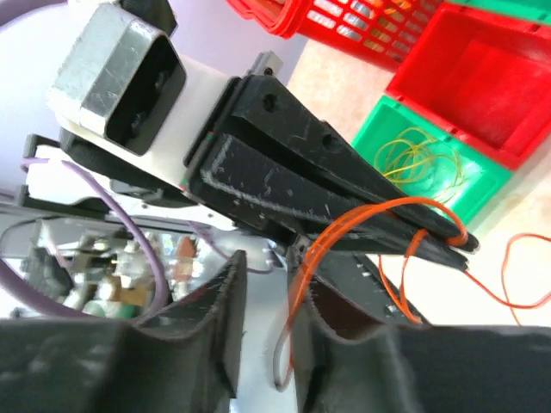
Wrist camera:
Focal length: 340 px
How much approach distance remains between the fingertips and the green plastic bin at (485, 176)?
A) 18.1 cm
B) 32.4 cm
A
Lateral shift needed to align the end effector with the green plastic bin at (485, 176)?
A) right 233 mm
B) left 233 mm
A
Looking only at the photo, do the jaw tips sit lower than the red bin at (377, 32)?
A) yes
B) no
A
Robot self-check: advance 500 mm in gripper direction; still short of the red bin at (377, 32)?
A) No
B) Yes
A
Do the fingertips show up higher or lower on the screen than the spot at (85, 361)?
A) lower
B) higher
B
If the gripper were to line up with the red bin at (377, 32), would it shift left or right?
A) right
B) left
A
